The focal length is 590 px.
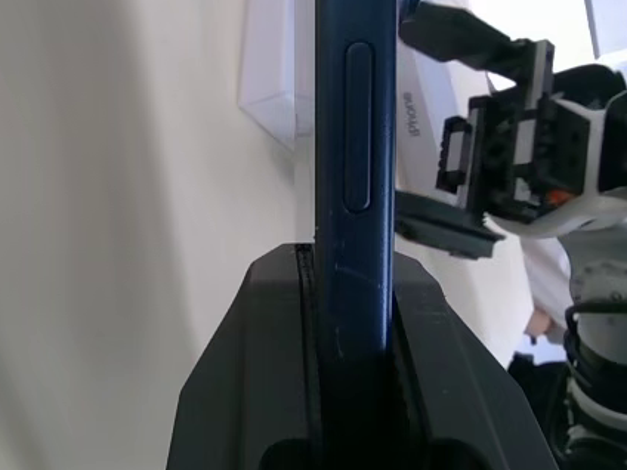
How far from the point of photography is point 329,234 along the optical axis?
66mm

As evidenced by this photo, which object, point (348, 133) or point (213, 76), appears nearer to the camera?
point (348, 133)

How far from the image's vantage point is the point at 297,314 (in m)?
0.073

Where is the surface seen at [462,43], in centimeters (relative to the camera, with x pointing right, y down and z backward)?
(6.4, -8.4, -25.4)

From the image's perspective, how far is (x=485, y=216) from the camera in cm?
25.2

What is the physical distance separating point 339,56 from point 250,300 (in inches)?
1.27

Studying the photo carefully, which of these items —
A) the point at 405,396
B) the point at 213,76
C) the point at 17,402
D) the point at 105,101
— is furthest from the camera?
the point at 213,76

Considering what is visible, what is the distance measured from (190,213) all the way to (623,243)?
0.684 feet

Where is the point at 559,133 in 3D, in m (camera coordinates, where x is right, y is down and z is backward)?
(0.096, -0.040, -0.232)

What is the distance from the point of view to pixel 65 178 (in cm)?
15.3

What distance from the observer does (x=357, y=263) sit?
6.6cm

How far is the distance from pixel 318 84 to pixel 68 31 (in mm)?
125

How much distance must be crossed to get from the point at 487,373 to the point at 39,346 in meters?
0.111

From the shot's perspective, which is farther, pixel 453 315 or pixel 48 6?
pixel 48 6

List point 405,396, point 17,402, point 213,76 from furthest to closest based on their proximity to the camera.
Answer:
point 213,76, point 17,402, point 405,396

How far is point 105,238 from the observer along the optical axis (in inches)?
6.40

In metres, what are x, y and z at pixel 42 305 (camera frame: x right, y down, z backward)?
(-0.067, 0.017, -0.140)

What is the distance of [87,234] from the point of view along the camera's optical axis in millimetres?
157

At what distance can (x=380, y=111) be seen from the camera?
0.216 ft

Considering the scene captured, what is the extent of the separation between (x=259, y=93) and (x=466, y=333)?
178 millimetres

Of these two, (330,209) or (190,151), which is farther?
(190,151)

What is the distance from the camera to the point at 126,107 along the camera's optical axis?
177 millimetres

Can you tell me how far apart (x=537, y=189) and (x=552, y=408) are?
7.72 inches
